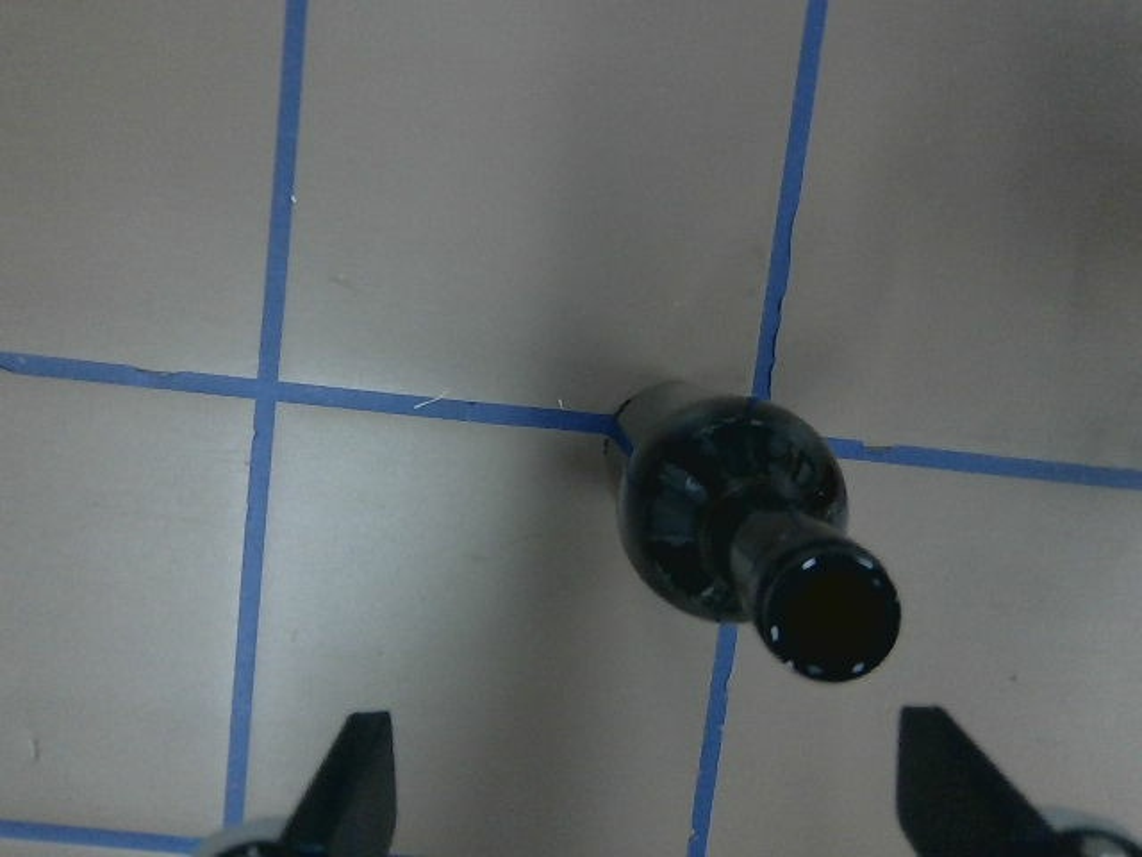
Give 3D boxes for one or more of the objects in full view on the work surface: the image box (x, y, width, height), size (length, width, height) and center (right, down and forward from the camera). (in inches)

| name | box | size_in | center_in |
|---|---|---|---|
| dark glass bottle | [607, 382, 294, 300] | [2.7, 2.3, 9.9] | [1.8, 0.7, 11.3] |

